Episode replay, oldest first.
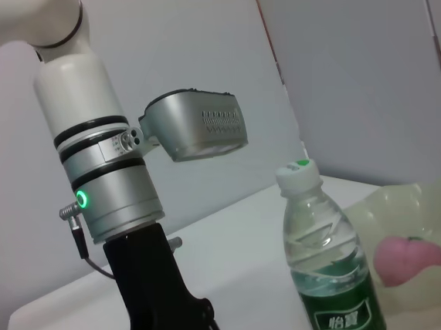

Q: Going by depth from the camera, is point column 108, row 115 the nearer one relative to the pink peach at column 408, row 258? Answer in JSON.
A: {"estimate": true}
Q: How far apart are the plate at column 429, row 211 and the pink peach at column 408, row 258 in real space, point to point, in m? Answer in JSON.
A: {"estimate_m": 0.128}
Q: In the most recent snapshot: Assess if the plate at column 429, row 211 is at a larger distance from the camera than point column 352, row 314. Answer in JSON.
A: {"estimate": true}
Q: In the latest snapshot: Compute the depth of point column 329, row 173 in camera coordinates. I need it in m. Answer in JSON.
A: {"estimate_m": 0.903}
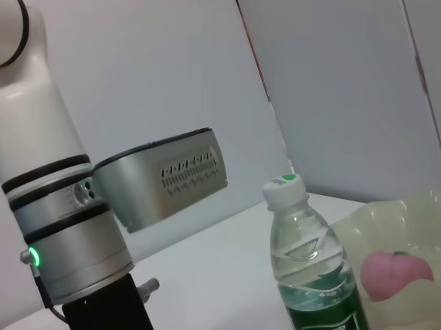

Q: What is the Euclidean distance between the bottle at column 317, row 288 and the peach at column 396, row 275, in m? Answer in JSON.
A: {"estimate_m": 0.127}
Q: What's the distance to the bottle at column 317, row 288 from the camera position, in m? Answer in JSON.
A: {"estimate_m": 0.351}
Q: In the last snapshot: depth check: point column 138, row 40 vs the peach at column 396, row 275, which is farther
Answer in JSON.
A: {"estimate": "point column 138, row 40"}
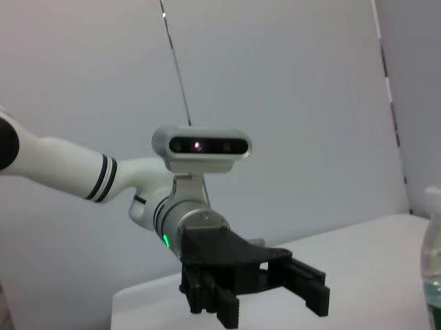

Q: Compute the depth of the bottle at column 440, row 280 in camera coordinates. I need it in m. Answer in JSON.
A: {"estimate_m": 0.386}
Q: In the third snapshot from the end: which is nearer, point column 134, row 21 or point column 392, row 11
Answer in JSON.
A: {"estimate": "point column 392, row 11"}
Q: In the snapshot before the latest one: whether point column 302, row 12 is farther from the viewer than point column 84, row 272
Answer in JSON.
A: {"estimate": true}
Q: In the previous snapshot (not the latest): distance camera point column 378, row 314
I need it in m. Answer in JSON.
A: {"estimate_m": 0.421}
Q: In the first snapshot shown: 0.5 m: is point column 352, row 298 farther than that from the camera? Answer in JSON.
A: {"estimate": false}
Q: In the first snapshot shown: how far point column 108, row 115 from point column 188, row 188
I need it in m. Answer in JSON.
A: {"estimate_m": 0.542}
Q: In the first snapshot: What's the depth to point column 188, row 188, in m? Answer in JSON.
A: {"estimate_m": 0.895}
